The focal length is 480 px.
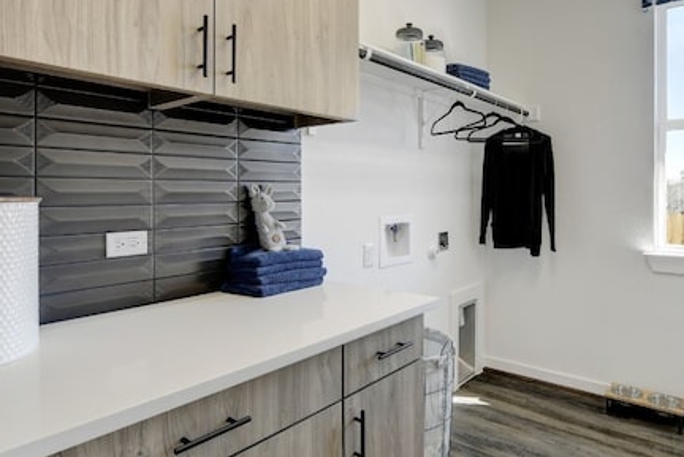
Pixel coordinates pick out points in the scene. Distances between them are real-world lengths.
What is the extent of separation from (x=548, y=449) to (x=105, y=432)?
223 cm

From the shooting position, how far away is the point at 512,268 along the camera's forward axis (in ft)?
10.8

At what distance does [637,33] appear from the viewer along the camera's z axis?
263 centimetres

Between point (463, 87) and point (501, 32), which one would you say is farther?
point (501, 32)

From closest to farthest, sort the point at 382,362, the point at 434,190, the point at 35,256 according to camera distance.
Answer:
the point at 35,256
the point at 382,362
the point at 434,190

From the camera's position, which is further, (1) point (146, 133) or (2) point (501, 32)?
(2) point (501, 32)

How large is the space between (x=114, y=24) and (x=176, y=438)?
894 mm

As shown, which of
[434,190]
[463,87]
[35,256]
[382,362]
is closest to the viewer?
[35,256]

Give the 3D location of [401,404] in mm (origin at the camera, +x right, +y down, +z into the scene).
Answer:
(192, 542, 1533)

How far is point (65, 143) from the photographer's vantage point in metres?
1.37

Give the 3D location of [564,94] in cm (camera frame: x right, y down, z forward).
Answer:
(146, -88, 295)

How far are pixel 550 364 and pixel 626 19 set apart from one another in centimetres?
225

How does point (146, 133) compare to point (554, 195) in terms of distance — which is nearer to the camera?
point (146, 133)

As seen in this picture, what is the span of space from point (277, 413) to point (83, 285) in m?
0.69

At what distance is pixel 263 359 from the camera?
1.07 metres

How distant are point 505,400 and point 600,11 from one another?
2.49 meters

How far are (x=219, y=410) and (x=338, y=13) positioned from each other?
50.5 inches

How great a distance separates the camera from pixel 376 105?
8.00 ft

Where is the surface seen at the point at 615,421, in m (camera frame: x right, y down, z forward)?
(1.54, 1.08, 2.65)

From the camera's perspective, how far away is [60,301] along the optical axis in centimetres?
139

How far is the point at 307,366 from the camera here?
1207mm

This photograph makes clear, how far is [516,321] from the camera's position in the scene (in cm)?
329

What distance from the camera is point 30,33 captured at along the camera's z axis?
1015 millimetres
